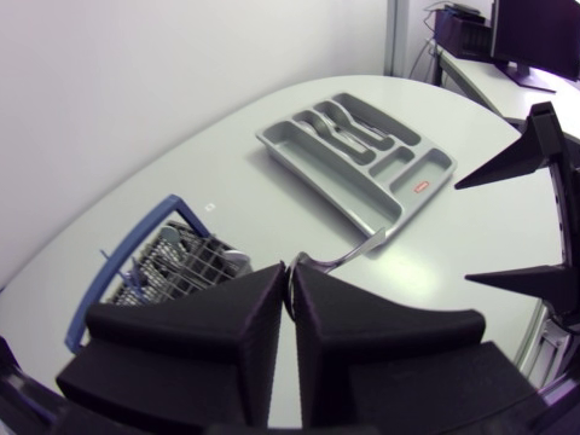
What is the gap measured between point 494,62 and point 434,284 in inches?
49.88

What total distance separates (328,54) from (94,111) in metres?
0.804

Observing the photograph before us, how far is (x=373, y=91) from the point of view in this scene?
760 millimetres

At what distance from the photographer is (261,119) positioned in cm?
71.3

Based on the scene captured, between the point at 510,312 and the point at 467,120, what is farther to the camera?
the point at 467,120

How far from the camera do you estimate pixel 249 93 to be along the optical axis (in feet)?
2.511

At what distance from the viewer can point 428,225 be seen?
457mm

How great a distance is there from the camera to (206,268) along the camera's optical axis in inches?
12.45

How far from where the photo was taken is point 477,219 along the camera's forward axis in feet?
1.468

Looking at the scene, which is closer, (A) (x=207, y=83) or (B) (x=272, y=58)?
(A) (x=207, y=83)

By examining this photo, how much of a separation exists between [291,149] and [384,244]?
1.011ft

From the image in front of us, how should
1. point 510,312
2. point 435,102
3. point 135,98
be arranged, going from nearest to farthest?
point 510,312
point 135,98
point 435,102

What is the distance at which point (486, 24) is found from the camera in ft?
2.565

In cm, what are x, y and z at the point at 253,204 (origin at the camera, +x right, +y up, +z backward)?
(-7.2, 2.4, -53.1)

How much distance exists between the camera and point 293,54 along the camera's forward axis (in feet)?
2.557

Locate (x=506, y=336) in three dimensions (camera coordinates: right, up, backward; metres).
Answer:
(0.346, -0.201, -0.308)

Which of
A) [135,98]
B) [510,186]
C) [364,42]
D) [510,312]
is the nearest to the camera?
[510,312]

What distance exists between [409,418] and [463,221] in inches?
20.72

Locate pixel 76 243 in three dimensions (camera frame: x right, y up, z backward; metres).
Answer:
(-0.517, -0.074, -0.517)

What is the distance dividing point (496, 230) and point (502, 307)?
161mm

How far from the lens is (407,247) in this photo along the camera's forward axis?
1.433 ft

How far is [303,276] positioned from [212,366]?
0.049 meters

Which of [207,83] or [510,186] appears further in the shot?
[207,83]
